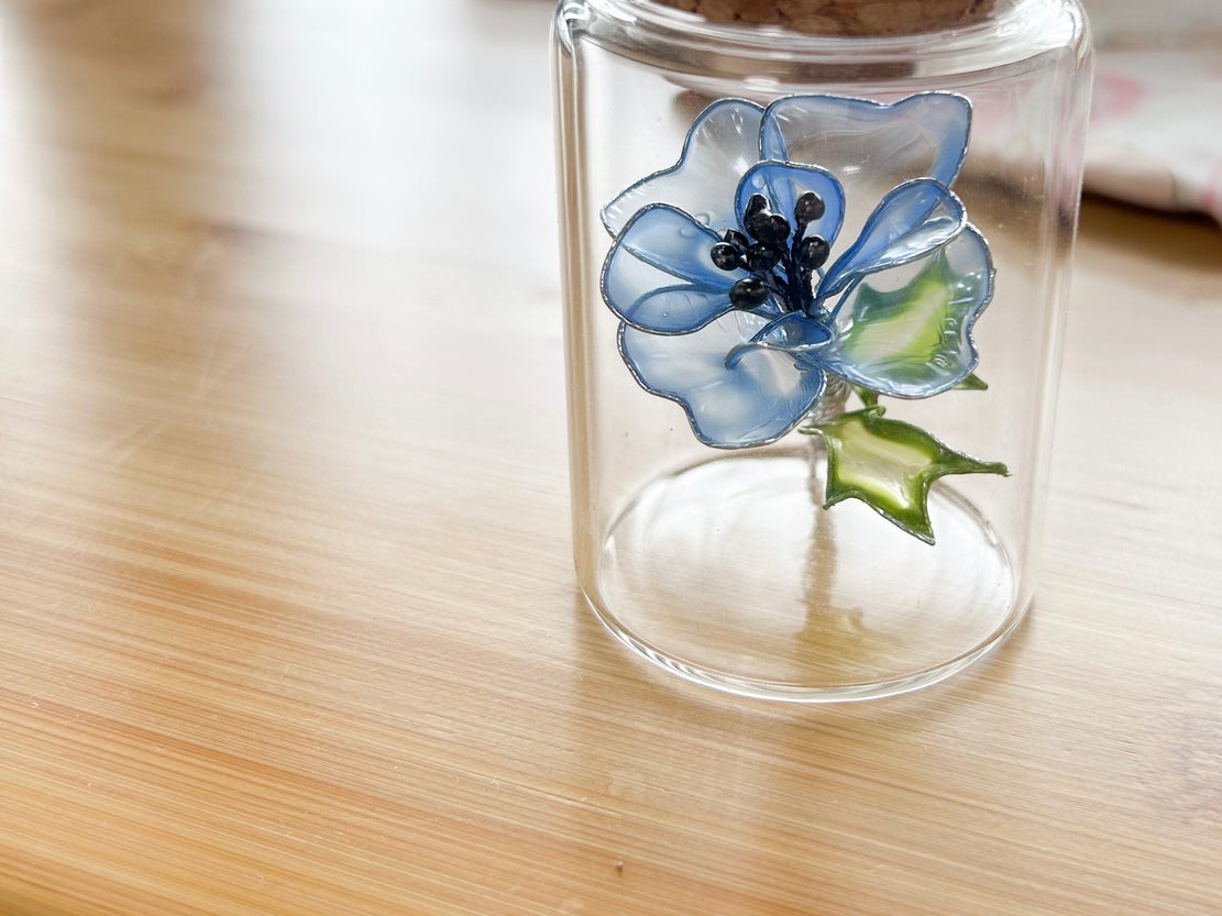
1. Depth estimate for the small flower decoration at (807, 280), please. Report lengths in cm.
Estimated at 22.2 centimeters.
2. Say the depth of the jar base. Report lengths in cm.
About 24.1 centimeters.
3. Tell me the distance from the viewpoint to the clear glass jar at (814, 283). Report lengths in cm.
I'd say 22.3 centimeters.
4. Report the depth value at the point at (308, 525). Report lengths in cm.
25.0 centimeters.
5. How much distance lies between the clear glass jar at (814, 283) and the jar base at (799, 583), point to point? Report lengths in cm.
They're about 3.5 centimeters apart.
